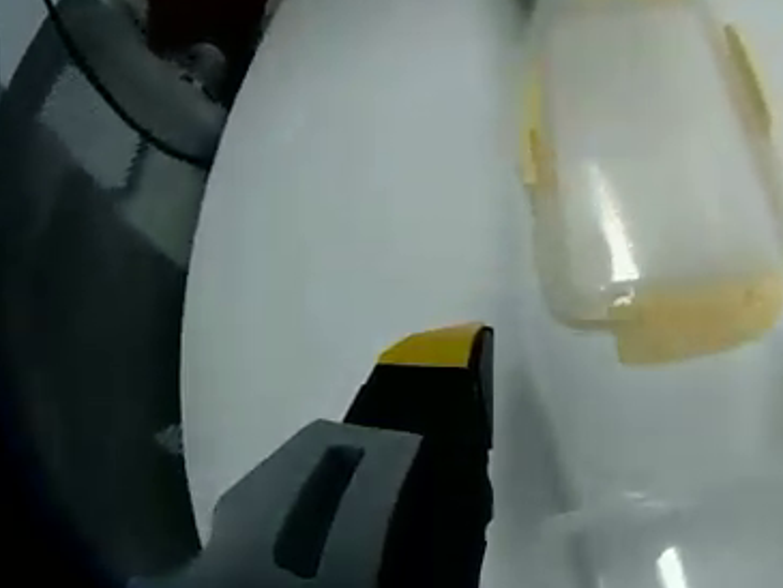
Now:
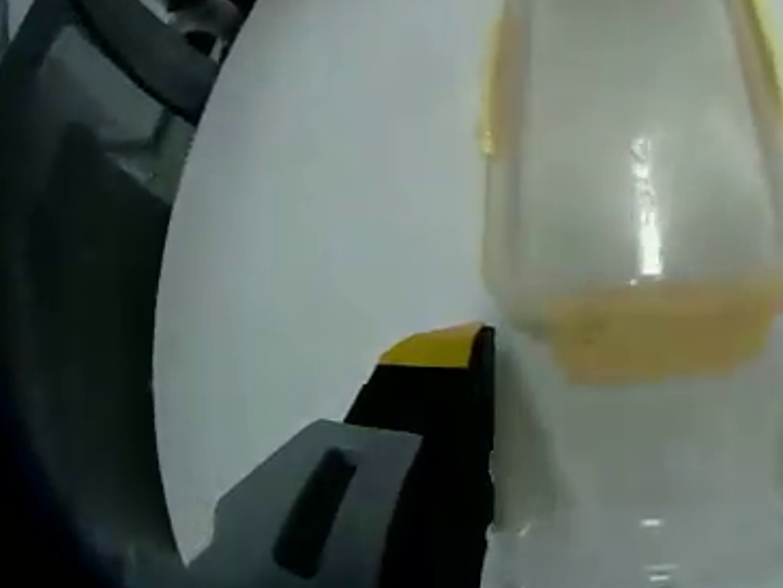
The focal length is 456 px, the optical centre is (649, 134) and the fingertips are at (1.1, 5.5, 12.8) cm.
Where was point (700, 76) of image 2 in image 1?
[692, 104]
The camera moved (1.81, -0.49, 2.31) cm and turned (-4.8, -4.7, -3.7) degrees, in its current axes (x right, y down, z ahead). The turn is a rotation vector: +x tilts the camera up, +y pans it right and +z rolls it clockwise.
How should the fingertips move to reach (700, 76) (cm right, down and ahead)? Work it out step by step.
In image 1: (692, 104)
Lens distortion: small
Without the rotation = (692, 104) rotated by (4.8, 4.7, 3.7) degrees = (734, 69)
Shift in x = 734 − 700 = 34 px
Pixels from centre = 734 − 649 = 85 px
Depth = (focal length × move right − pixels from centre × move ahead) / shift = (456 × 1.81 − 85 × 2.31) / 34 = (825.36 − 196.35) / 34 = 629.01 / 34 = 18.5 cm
Right of the camera = (x − centre x) × depth / focal length = (700 − 649) × 18.5 / 456 = 2.1 cm
Down from the camera = (y − centre y) × depth / focal length = (76 − 134) × 18.5 / 456 = -2.4 cm
Offset = (right, down, depth) − fingertips = (2.1, -2.4, 18.5) − (1.1, 5.5, 12.8) = (1.0, -7.9, 5.7) cm
Between the fingers? no
